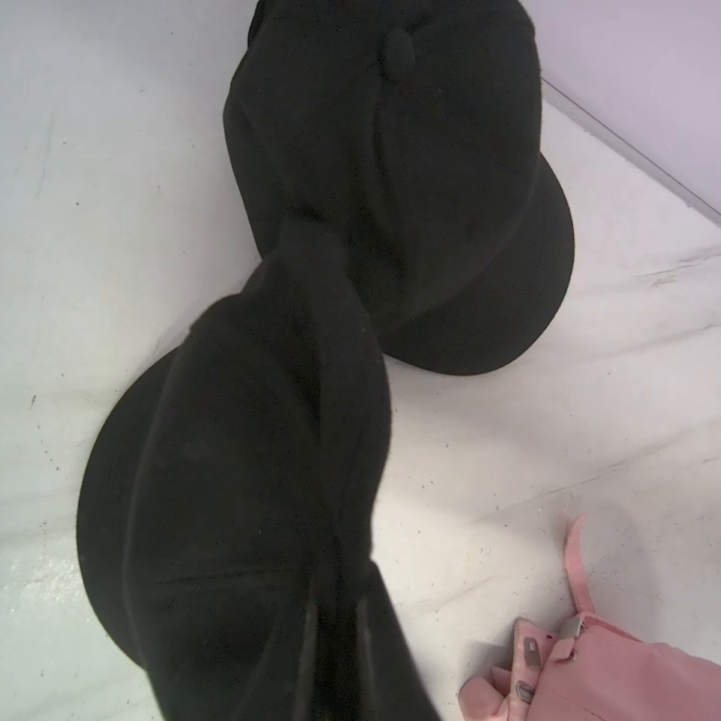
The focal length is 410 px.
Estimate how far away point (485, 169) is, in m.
0.184
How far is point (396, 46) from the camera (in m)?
0.165
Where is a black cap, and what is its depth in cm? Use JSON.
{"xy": [384, 111], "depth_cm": 17.3}
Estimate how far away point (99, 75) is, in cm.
22.5
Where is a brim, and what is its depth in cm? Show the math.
Location: (468, 336)
Edges: (429, 370), (570, 212)
Size in pixels = √((570 − 429)² + (370 − 212)²) = 212 px
True size ≈ 15.5 cm
Distance from the camera = focal length × true size / size in pixels = 410 × 15.5 / 212 = 30.0 cm
